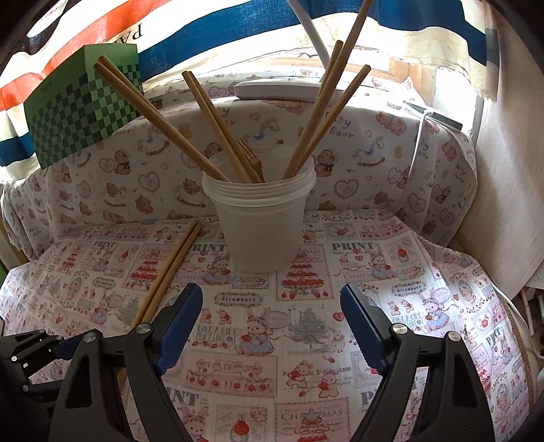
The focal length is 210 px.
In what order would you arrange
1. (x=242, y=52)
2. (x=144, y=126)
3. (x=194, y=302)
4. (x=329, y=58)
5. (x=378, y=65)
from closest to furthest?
(x=194, y=302) → (x=329, y=58) → (x=144, y=126) → (x=242, y=52) → (x=378, y=65)

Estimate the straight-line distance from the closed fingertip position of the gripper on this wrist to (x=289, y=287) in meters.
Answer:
0.07

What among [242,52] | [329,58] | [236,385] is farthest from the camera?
[242,52]

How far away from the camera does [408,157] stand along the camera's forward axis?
230mm

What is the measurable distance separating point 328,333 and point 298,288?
54 mm

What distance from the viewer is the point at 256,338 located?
0.511 feet

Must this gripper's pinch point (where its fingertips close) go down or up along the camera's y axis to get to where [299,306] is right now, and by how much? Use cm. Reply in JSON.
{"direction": "down", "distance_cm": 3.3}

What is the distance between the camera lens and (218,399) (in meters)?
0.11

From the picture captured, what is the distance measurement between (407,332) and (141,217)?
0.34m

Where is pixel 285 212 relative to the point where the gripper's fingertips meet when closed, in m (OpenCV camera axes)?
(0.009, -0.049, 0.029)

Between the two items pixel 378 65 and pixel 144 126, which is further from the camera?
pixel 378 65

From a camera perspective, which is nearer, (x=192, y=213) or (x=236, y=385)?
(x=236, y=385)

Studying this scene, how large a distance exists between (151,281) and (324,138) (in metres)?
0.25

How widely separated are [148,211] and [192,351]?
0.707ft

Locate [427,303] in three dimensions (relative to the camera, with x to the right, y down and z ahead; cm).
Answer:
(16.0, 7.6, 16.2)

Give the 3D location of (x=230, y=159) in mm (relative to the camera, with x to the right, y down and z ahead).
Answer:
(-40, -67, 191)

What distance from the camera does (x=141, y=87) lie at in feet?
0.75

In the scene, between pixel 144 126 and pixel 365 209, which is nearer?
pixel 144 126

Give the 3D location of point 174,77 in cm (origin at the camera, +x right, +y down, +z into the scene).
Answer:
(-15.6, -24.2, 24.0)

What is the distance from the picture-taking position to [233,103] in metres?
0.20

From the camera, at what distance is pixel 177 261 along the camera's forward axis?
21.9 centimetres

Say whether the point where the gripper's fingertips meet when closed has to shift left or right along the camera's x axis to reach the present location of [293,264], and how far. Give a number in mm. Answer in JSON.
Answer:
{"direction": "right", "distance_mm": 21}

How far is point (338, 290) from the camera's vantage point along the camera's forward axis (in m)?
0.19

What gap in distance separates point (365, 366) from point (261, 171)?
0.677 ft

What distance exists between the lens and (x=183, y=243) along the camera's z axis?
240 millimetres

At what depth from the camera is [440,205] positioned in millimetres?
285

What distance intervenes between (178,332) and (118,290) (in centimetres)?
17.4
